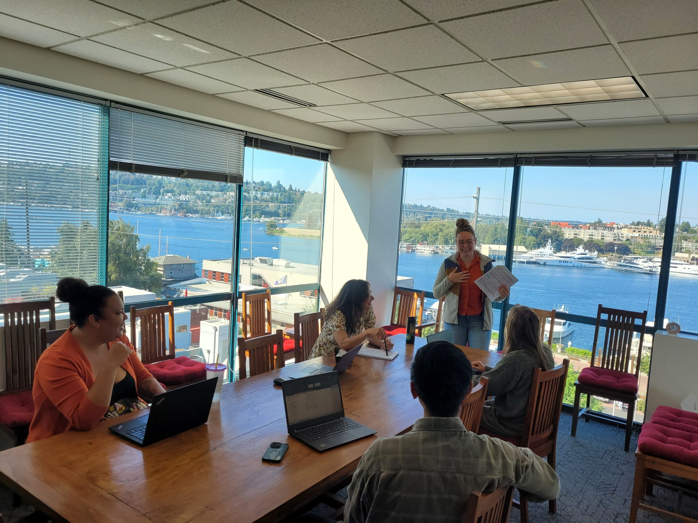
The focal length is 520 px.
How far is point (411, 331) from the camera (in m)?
3.994
